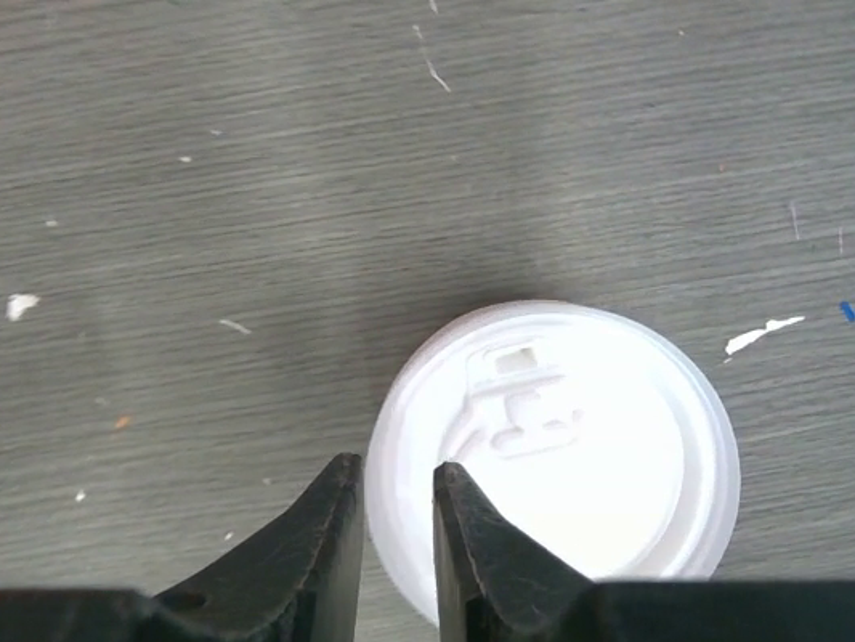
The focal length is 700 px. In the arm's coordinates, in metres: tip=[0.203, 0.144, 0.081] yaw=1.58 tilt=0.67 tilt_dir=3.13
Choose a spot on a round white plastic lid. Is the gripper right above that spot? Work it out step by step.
Round white plastic lid: at (544, 394)
Going straight down, the gripper lands at: (396, 440)
Offset right in the picture ≈ 0.038 m
Offset up in the picture ≈ 0.012 m
Picture right, in the arm's axes = (cos(yaw), sin(yaw)) = (cos(1.58), sin(1.58)) = (-0.009, 1.000)
Picture up, in the arm's axes = (-sin(yaw), cos(yaw)) = (-1.000, -0.009)
Move = offset right × picture right + offset up × picture up = 0.038 × (-0.009, 1.000) + 0.012 × (-1.000, -0.009) = (-0.012, 0.038) m
Target = tip + move = (0.203, 0.144) + (-0.012, 0.038) = (0.191, 0.182) m
Length of the move = √((-0.012)² + 0.038²) = 0.040 m
Lined up (within 0.02 m)? 0.040 ≥ 0.02, so no
